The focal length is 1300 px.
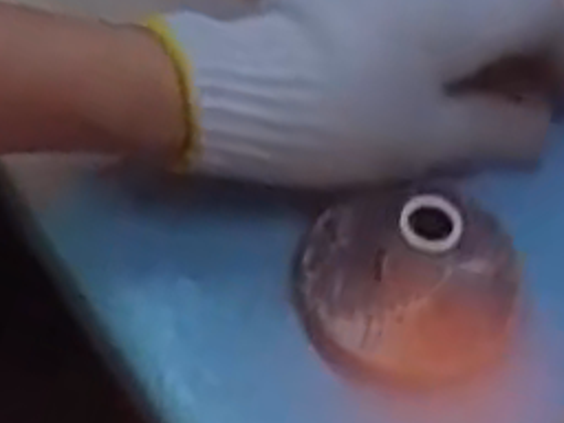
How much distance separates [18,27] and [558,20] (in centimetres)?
19.7

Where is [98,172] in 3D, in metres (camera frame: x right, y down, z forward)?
(-0.071, -0.015, 0.497)

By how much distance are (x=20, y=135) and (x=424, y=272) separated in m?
0.149

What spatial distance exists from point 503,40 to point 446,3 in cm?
3.1

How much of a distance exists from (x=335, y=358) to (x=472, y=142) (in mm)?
98

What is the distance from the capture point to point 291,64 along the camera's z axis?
448 mm

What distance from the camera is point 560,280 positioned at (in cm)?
52.5

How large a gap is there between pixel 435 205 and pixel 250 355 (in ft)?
0.278

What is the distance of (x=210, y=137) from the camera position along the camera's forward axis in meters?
0.445

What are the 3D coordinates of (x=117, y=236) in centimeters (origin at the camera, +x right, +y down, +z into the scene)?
(-6.1, 0.9, 48.3)

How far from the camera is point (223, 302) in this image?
471 millimetres

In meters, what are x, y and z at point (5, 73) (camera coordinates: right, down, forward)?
(-0.091, -0.045, 0.424)

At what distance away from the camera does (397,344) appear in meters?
0.462

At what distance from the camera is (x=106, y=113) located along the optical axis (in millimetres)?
435

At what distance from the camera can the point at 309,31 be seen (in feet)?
1.488

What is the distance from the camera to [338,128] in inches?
17.92

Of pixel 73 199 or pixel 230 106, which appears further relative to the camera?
pixel 73 199

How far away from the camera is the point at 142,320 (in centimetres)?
46.8

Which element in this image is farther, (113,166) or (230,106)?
(113,166)

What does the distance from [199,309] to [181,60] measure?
9.1 cm
